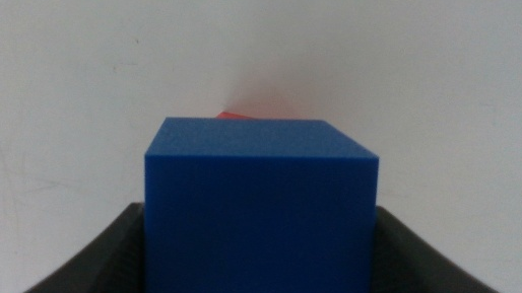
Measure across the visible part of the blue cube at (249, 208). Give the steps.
Real size ~ 5.2 cm
Edges: (145, 208), (374, 208)
Apparent size = 374 - 145 = 229 px
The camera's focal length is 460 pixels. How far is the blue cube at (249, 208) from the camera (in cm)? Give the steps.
Distance = focal length * real size / apparent size = 460 * 5.2 / 229 = 10.4 cm
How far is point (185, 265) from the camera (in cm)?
10.5
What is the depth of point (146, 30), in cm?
24.8
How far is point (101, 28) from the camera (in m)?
0.25
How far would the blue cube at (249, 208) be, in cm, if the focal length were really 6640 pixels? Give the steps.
Distance = focal length * real size / apparent size = 6640 * 5.2 / 229 = 150.8 cm
